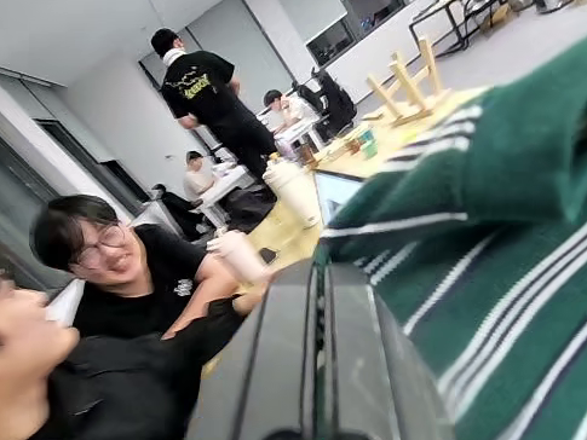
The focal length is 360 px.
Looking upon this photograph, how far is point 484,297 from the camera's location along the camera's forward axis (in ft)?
0.348

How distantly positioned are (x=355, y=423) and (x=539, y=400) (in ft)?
0.248

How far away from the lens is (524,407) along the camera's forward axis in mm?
99

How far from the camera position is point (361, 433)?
5.4 cm

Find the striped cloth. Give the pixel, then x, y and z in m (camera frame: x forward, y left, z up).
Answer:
(541, 277), at (0.104, -0.072, -0.017)

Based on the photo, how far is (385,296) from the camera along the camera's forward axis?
4.28 inches

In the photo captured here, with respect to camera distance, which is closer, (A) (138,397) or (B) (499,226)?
(B) (499,226)

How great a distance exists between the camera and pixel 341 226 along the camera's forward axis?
10.6 centimetres

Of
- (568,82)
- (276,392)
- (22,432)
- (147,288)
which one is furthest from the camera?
(147,288)

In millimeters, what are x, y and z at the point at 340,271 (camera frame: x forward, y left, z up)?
(86, -11, -12)

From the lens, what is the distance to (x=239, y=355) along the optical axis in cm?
6.7

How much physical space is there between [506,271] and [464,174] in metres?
0.033

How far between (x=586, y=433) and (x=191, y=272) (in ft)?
3.404

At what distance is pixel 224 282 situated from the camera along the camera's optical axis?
0.993 m

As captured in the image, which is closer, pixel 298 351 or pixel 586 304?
pixel 298 351

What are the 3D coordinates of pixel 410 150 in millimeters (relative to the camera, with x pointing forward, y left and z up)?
(107, -34, 20)

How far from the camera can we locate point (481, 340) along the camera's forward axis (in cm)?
10.5

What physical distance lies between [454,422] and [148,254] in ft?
3.394
